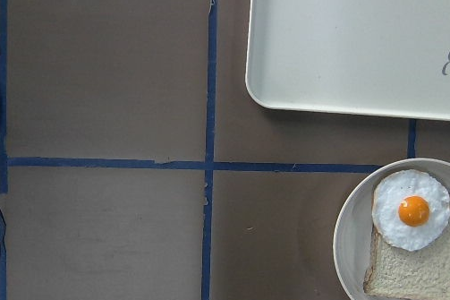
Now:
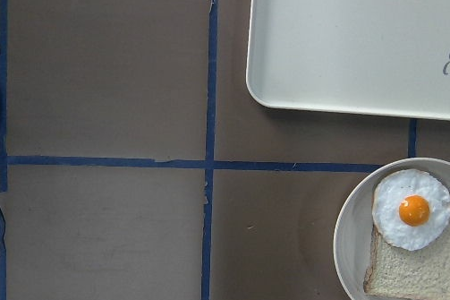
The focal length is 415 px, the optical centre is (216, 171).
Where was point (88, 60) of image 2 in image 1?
[87, 61]
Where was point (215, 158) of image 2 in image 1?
[214, 160]
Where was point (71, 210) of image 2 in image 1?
[71, 212]
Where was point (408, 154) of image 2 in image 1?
[407, 154]
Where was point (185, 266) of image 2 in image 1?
[185, 267]
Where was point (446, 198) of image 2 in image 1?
[446, 198]
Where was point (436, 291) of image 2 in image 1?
[436, 291]
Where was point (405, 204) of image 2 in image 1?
[405, 205]
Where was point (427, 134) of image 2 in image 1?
[426, 135]
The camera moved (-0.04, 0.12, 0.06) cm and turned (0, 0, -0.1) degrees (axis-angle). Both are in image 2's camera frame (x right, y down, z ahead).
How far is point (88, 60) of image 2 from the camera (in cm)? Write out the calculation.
In image 1: (87, 61)
Lens distortion: small
With the camera's turn undone = (87, 61) rotated by (0, 0, 0.1) degrees = (87, 61)
Shift in x = 87 - 88 = -1 px, too small to triangulate
Estimated depth ≈ 47.7 cm
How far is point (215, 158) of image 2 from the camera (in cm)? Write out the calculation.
In image 1: (214, 160)
Lens distortion: small
With the camera's turn undone = (214, 160) rotated by (0, 0, 0.1) degrees = (214, 160)
Shift in y = 160 - 158 = 2 px, too small to triangulate
Estimated depth ≈ 48.6 cm
